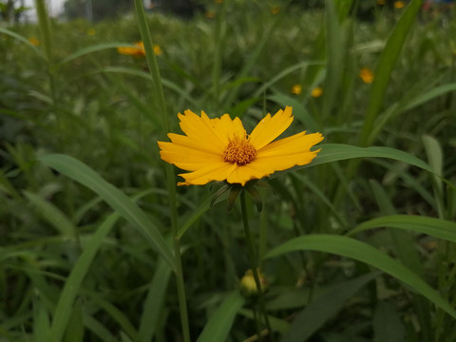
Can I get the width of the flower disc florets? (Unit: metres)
0.011 m
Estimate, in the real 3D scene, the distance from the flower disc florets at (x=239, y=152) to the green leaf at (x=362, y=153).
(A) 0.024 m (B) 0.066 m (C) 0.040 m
(C)
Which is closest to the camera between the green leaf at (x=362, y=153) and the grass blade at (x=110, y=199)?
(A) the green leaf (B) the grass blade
(A)
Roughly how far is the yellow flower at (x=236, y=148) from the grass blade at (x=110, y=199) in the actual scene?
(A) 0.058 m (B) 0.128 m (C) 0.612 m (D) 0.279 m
(A)
